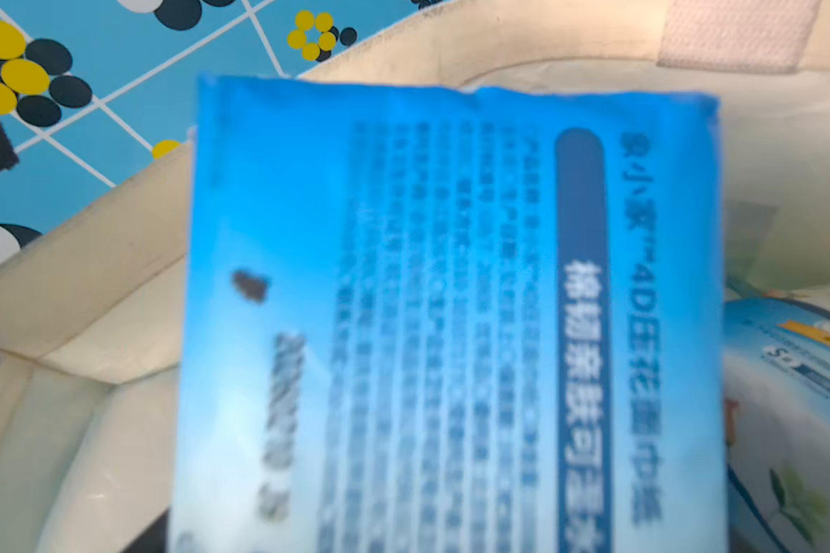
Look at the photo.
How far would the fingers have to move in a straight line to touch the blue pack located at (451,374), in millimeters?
approximately 45 millimeters
